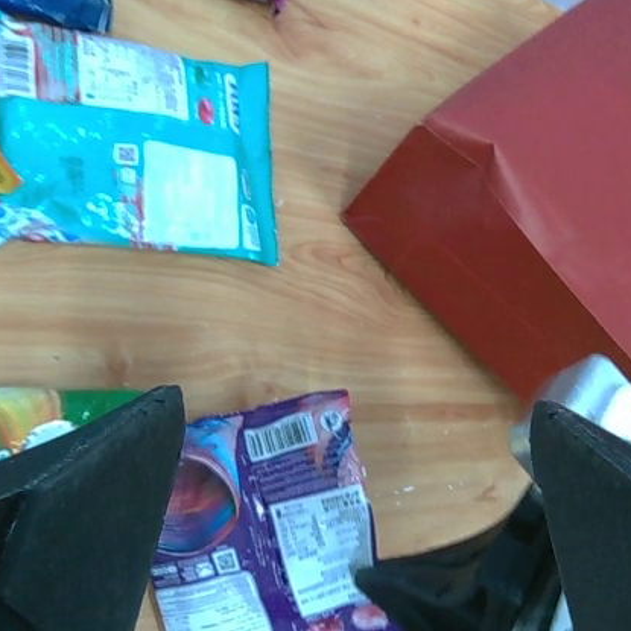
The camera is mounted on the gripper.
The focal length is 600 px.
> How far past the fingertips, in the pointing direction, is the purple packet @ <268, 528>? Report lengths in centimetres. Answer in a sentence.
The forward offset of the purple packet @ <268, 528> from the gripper's fingertips along the gripper's axis is 3.4 centimetres.
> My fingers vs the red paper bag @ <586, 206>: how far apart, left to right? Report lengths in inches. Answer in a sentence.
Measured sideways from the fingers, the position of the red paper bag @ <586, 206> is 5.3 inches right.
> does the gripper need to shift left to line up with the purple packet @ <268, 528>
Yes
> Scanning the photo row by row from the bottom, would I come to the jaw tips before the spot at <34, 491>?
No.
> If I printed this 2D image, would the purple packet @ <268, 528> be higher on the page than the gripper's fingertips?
No.
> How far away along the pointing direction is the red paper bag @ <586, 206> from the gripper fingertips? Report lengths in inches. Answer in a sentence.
Along the gripper's pointing direction, the red paper bag @ <586, 206> lies ahead of the fingertips by 8.3 inches.
